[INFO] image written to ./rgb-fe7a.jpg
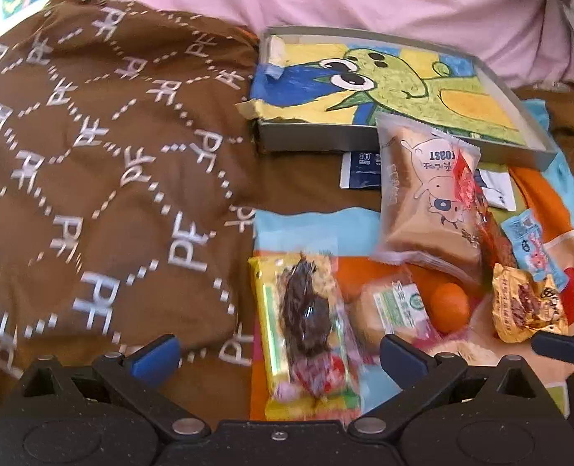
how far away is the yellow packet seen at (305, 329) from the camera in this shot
around 6.8 inches
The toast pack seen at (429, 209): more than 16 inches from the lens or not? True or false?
false
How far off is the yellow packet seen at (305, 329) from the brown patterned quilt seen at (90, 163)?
around 7.9 inches
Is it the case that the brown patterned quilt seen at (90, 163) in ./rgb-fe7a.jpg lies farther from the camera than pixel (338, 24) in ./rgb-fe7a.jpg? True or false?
false
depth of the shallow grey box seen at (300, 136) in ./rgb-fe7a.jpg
around 10.4 inches
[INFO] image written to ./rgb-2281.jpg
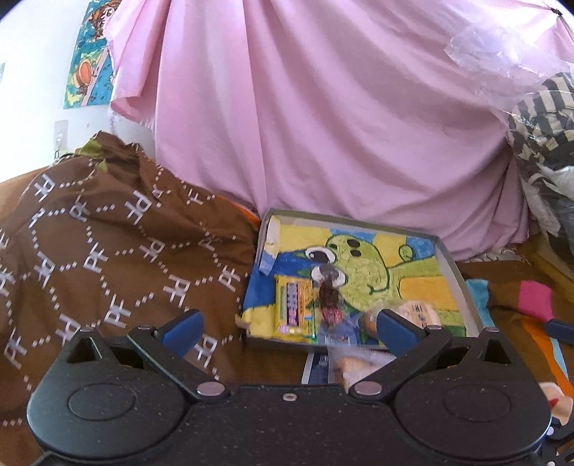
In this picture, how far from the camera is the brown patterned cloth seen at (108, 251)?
around 10.3 inches
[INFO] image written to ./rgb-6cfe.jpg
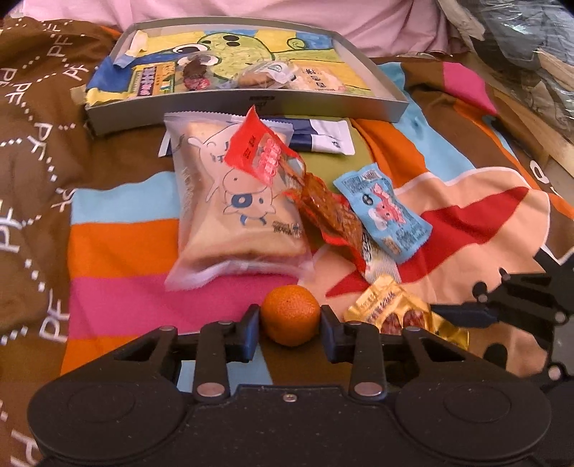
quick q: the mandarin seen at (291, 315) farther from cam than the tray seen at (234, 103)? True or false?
false
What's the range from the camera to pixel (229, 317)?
around 6.2 inches
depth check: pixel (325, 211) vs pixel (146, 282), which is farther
pixel (325, 211)
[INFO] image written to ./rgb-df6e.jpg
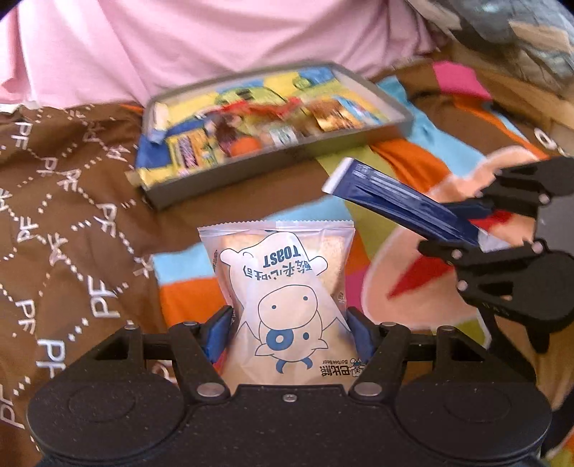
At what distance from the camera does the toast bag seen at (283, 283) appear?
around 5.3 inches
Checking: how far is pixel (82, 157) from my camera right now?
around 9.4 inches
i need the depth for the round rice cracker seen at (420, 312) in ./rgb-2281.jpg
around 13.7 inches
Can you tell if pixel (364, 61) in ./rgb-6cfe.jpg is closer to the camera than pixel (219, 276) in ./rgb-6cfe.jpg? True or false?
false
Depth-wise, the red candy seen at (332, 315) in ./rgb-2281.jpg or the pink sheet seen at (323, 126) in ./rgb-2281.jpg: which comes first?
the red candy
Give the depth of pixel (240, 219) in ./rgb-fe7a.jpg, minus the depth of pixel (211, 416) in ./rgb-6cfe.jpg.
7.7 inches
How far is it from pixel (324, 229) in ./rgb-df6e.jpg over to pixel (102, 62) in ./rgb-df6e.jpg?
around 18.4 inches
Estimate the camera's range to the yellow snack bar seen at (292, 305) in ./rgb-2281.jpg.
around 13.6 inches
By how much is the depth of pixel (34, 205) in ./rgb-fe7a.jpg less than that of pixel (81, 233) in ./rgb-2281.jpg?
2.8 inches
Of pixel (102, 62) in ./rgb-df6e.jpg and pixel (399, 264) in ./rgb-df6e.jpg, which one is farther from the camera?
pixel (102, 62) in ./rgb-df6e.jpg
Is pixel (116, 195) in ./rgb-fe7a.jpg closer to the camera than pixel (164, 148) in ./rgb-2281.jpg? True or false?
true
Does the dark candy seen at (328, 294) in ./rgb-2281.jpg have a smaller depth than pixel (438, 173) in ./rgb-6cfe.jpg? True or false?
false
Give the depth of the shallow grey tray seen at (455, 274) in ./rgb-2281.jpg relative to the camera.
around 16.5 inches
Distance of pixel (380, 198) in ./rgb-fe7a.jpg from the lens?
around 10.2 inches
